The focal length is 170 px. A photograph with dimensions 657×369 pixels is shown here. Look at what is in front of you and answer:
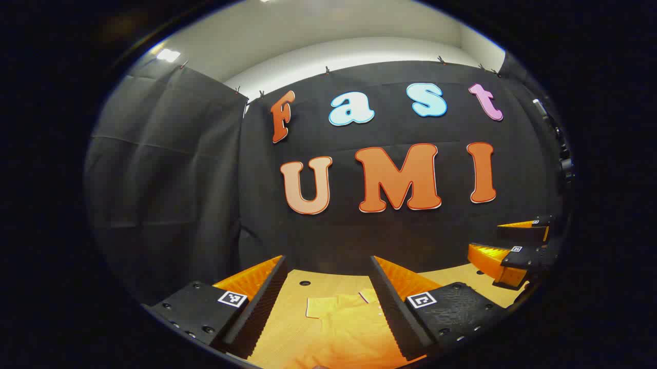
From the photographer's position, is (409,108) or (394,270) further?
(409,108)

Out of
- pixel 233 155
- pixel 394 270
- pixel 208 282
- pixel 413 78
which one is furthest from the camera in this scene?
pixel 233 155

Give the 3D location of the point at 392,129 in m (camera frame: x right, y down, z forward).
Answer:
(0.313, -0.330, 0.711)

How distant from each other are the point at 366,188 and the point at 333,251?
0.42 metres

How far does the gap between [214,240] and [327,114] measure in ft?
3.34

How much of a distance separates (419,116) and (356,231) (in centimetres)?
73.7

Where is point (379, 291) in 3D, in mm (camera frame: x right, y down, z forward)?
(41, 93, 102)

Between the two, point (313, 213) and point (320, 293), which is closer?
point (320, 293)

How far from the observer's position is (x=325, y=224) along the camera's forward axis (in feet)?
2.75

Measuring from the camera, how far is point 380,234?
0.74 metres

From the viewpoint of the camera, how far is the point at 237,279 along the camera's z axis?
0.303ft

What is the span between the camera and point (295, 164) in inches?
35.49

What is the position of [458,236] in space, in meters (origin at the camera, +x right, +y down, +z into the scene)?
(0.626, 0.261, 0.576)

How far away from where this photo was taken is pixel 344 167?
0.80 metres

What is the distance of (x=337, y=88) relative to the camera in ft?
2.67

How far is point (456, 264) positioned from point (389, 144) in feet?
2.65

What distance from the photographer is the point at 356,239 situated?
78.0cm

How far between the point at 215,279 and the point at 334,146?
3.491 ft

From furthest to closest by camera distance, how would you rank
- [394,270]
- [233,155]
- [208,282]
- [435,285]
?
[233,155], [208,282], [394,270], [435,285]

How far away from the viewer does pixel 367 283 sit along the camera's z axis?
654mm

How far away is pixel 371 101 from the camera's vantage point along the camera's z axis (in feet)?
2.44

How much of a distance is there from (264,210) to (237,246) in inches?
12.41

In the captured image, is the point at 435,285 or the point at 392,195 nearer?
the point at 435,285
